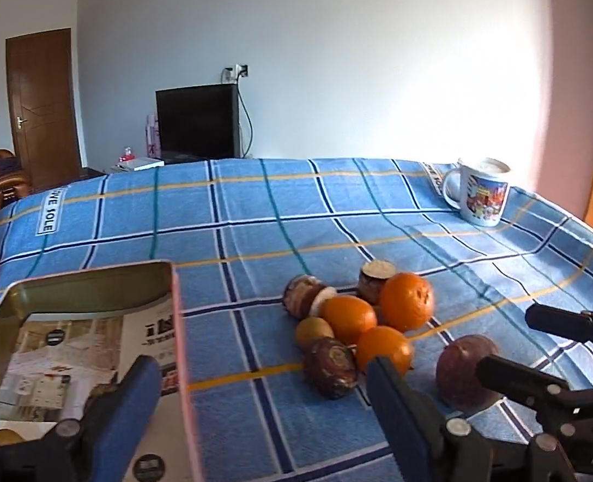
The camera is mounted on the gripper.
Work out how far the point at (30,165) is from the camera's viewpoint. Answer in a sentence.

The point at (30,165) sits 306.9 cm from the camera.

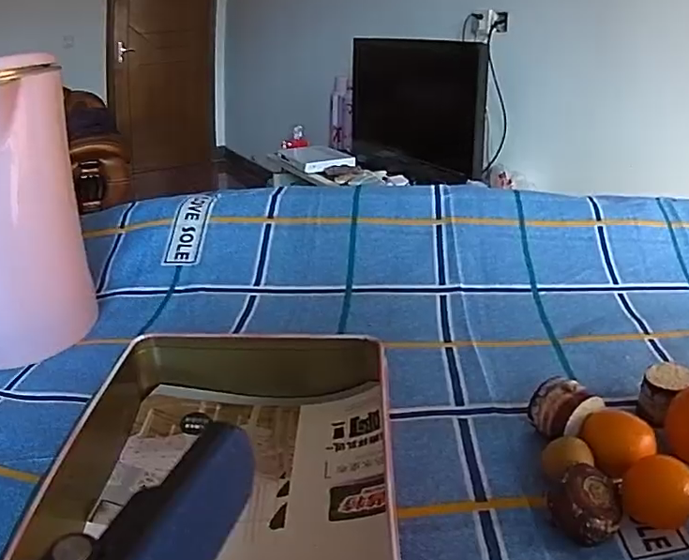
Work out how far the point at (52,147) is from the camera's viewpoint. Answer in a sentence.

The point at (52,147) sits 38.0 cm from the camera.

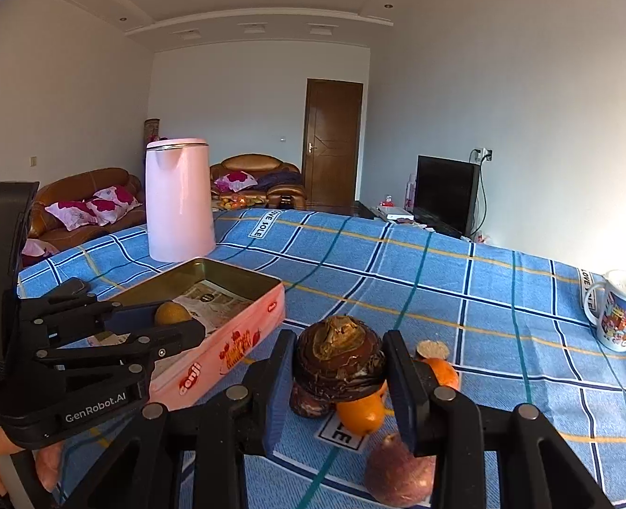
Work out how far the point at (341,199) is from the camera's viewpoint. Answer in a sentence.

The point at (341,199) sits 463.7 cm from the camera.

